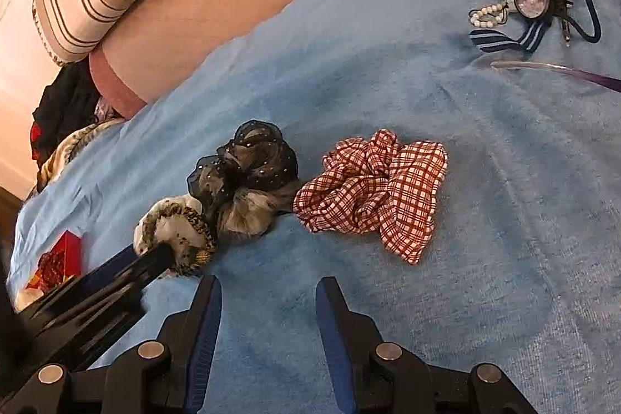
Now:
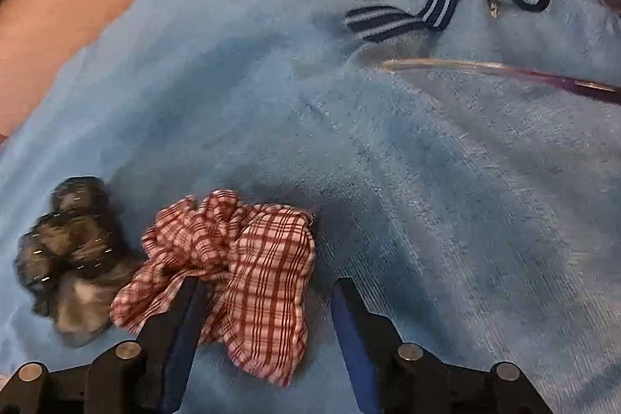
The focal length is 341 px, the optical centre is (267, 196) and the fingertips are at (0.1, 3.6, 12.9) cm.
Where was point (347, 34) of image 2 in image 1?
[469, 48]
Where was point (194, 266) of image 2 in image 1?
[363, 173]
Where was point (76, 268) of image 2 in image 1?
[252, 182]
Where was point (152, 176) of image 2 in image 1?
[317, 132]
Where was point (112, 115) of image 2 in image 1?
[280, 88]
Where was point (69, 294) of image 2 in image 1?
[241, 202]
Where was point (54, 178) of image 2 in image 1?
[210, 135]
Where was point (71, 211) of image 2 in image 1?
[259, 138]
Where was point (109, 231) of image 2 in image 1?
[288, 156]
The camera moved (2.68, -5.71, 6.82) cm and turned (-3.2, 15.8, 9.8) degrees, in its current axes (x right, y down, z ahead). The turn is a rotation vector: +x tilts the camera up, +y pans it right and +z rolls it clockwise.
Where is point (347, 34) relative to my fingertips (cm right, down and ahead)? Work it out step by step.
Match in image 1: (469, 48)
Lens distortion: too large to triangulate
Estimated depth ≈ 16.9 cm
Right of the camera ≈ 4.4 cm
Down from the camera ≈ -9.0 cm
From the fingertips = (right, down, depth) − fingertips = (4.4, -9.0, 16.9) − (0.1, 3.6, 12.9) = (4.3, -12.6, 4.0) cm
If I closed now, would that point be between the fingertips? no
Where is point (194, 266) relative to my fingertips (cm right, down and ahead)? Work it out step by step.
Match in image 1: (363, 173)
Lens distortion: small
Corrected for the turn = (363, 173) rotated by (3.2, -15.8, -9.8) degrees = (261, 147)
Disparity in y = 147 − 266 = -119 px
Pixels from centre = 147 − 196 = -49 px
Depth = (focal length × move down − pixels from centre × move ahead) / disparity = (341 × (-5.71) − (-49) × 6.82) / (-119) = (-1947.11 − (-334.18)) / (-119) = -1612.93 / (-119) = 13.6 cm
Right of the camera = (x − centre x) × depth / focal length = (194 − 267) × 13.6 / 341 = -2.9 cm
Down from the camera = (y − centre y) × depth / focal length = (266 − 196) × 13.6 / 341 = 2.8 cm
From the fingertips = (right, down, depth) − fingertips = (-2.9, 2.8, 13.6) − (0.1, 3.6, 12.9) = (-3.0, -0.8, 0.7) cm
If I closed now, would that point be between the fingertips? maybe
